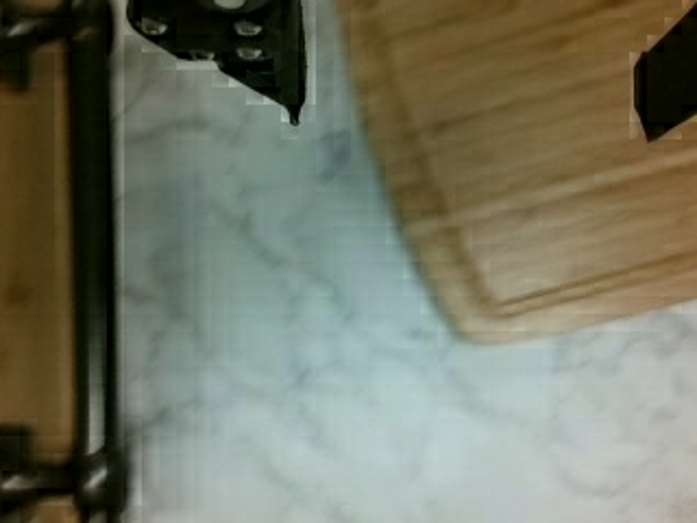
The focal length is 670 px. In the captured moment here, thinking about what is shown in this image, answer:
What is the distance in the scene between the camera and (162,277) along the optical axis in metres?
0.399

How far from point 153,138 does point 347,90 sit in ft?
0.401

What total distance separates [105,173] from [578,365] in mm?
263

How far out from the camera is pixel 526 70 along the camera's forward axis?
376mm

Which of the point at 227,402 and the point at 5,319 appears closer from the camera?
the point at 5,319

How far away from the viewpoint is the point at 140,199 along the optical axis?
0.406 metres

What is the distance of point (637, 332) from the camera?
36.5 cm

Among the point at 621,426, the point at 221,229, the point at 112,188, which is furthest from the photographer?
the point at 221,229

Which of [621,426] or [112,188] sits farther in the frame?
[621,426]

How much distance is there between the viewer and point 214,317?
0.393 meters

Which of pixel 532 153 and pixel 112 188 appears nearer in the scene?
pixel 112 188

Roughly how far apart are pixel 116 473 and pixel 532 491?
0.698 ft

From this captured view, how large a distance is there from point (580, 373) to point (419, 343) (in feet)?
0.286

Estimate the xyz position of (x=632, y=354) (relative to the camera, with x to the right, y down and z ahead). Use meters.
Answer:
(0.152, 0.049, 0.365)

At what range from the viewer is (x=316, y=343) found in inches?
15.14

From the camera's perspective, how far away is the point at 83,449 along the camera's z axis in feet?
0.981

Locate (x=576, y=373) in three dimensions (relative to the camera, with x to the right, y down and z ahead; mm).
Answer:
(123, 60, 367)

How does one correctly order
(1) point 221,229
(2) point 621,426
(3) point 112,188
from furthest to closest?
(1) point 221,229
(2) point 621,426
(3) point 112,188

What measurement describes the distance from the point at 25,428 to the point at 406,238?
0.218 meters

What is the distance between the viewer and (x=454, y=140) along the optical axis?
1.230ft

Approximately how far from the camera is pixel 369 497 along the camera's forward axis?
0.372 m

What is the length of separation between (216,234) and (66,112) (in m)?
0.112

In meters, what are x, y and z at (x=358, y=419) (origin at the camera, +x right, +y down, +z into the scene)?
(0.005, 0.088, 0.377)
